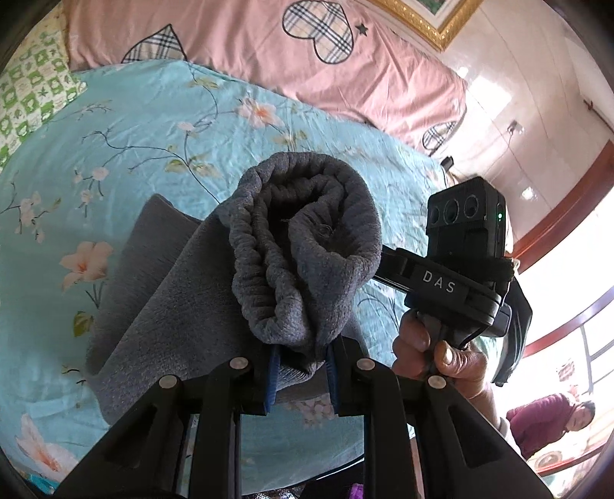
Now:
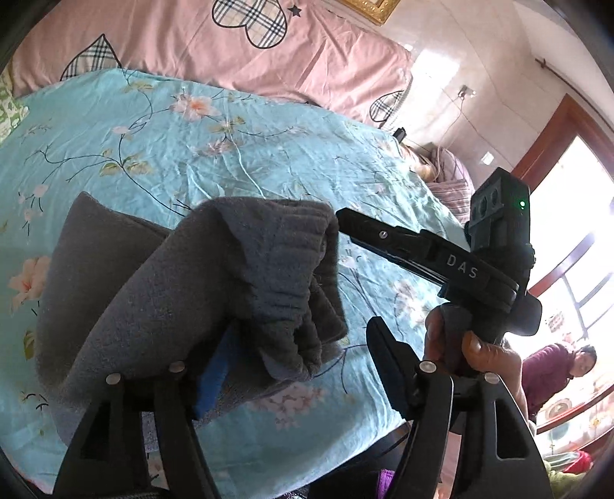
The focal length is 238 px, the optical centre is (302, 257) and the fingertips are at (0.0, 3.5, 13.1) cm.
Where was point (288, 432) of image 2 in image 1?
[313, 431]
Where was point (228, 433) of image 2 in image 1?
[261, 426]
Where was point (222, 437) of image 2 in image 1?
[256, 429]
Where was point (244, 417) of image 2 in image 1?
[278, 414]
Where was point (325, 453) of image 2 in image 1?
[339, 454]
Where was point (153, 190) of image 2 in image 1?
[219, 195]
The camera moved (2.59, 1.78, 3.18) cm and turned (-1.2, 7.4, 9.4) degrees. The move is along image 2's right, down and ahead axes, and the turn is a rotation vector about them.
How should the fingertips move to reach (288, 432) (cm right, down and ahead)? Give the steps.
In image 1: (313, 431)
Lens distortion: too large to triangulate
Depth ≈ 16.1 cm
Right of the camera ≈ -1.2 cm
Down from the camera ≈ 14.7 cm
Offset = (right, down, depth) - fingertips = (-1.2, 14.7, 16.1) - (0.0, 3.5, 13.1) = (-1.2, 11.2, 3.0) cm
Between the fingers? no
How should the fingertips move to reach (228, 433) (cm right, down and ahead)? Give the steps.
In image 1: (261, 426)
Lens distortion: too large to triangulate
Depth ≈ 14.6 cm
Right of the camera ≈ -5.9 cm
Down from the camera ≈ 14.2 cm
Offset = (right, down, depth) - fingertips = (-5.9, 14.2, 14.6) - (0.0, 3.5, 13.1) = (-5.9, 10.7, 1.5) cm
Between the fingers? no
